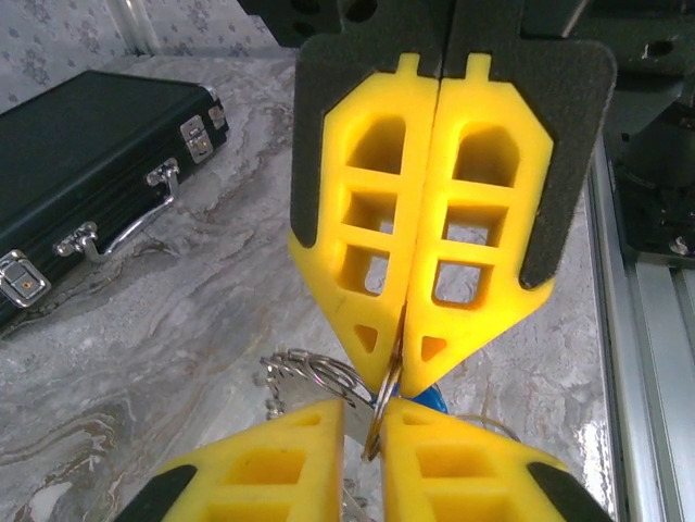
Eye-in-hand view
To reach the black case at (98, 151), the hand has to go left.
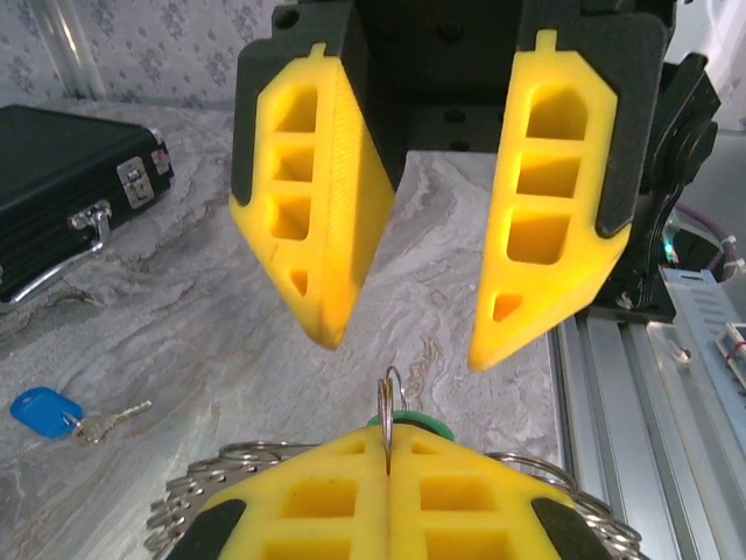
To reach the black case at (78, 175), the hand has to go left.
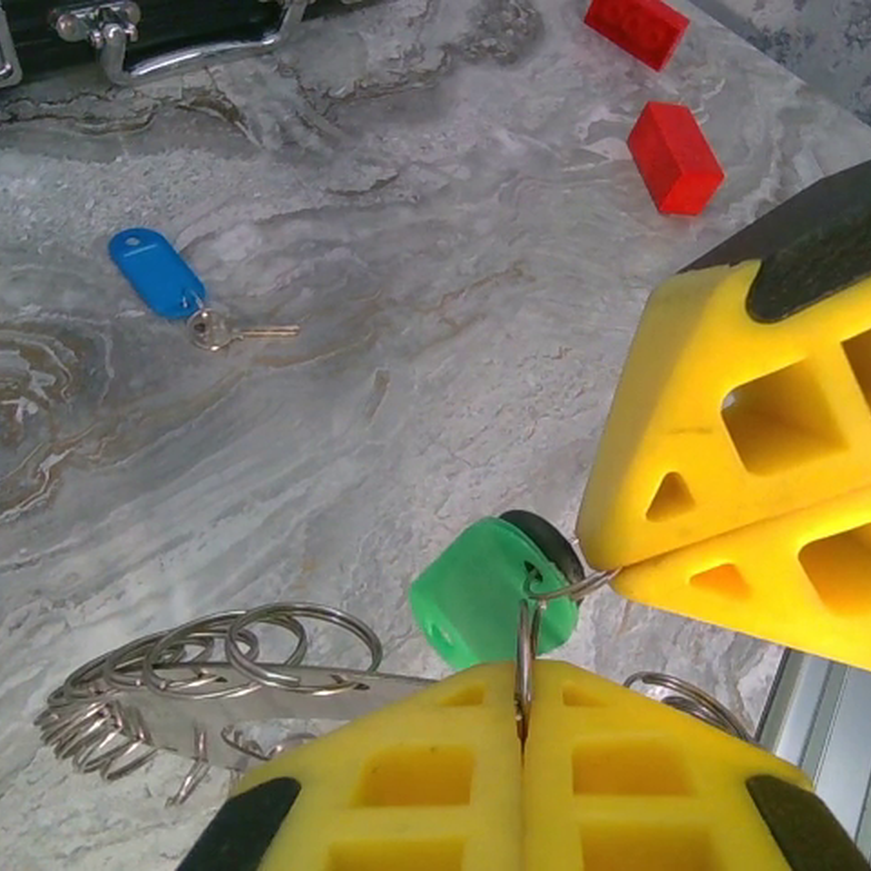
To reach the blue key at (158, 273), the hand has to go left.
